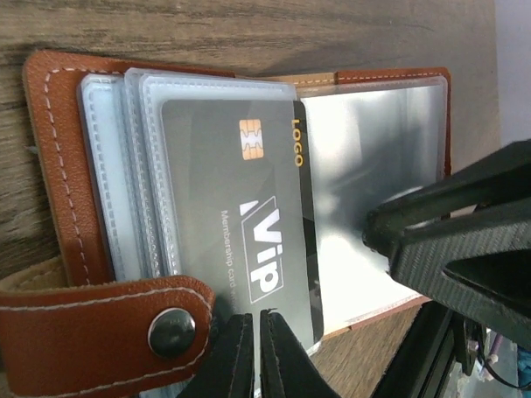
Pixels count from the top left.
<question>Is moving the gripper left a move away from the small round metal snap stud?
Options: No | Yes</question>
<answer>No</answer>
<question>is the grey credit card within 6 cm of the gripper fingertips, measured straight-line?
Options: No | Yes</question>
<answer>Yes</answer>
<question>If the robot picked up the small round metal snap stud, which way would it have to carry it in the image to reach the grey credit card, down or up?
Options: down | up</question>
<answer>up</answer>
